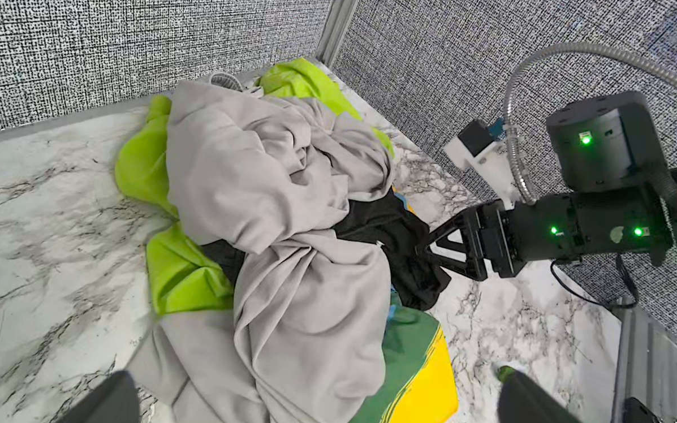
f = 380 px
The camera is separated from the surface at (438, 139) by 78.8 centimeters.
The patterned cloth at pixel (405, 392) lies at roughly 34.0 centimeters from the camera.
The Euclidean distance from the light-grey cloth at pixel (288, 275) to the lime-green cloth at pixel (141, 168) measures 21.7 centimeters.
